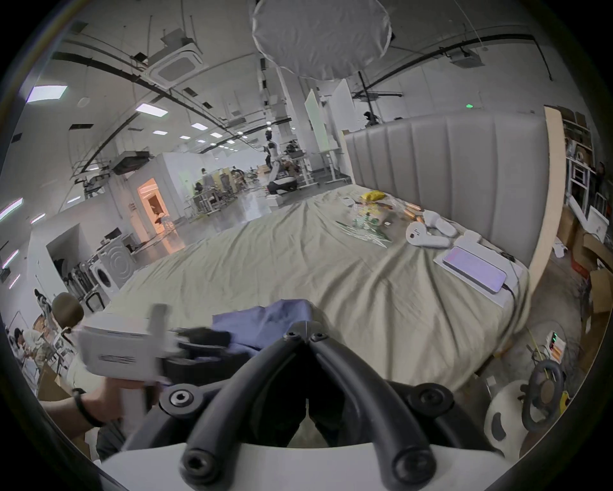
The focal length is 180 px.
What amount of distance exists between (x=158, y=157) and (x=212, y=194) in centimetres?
308.4

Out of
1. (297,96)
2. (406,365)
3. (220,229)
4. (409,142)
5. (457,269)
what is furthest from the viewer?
(297,96)

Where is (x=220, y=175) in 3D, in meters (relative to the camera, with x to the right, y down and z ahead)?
(-3.090, -2.523, 5.704)

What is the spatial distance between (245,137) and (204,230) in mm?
4764

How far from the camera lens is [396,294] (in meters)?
0.343

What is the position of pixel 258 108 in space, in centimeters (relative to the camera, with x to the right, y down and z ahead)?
(-206.0, -590.6, 619.5)

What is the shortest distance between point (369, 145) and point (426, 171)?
1.260ft

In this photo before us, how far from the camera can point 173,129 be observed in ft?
16.589

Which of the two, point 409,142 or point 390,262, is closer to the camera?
point 390,262

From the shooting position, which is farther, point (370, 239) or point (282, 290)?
point (370, 239)

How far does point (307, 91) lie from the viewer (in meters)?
4.550

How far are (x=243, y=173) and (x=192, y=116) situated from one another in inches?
133.39

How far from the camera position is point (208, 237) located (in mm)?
1120

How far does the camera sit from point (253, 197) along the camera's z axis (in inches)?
202.21

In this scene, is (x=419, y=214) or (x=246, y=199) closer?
(x=419, y=214)

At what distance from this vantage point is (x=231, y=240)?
90.5cm

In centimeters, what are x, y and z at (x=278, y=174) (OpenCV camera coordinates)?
(-66.4, -170.9, 410.9)

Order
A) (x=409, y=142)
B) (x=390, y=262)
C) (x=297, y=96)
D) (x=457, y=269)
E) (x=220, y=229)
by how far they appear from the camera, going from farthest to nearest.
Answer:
(x=297, y=96) → (x=220, y=229) → (x=409, y=142) → (x=390, y=262) → (x=457, y=269)

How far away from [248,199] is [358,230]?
196.63 inches

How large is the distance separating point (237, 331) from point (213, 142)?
8296mm

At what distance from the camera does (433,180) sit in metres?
0.496

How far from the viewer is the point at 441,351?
20.4 cm

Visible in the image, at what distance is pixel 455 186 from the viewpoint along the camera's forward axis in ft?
1.352
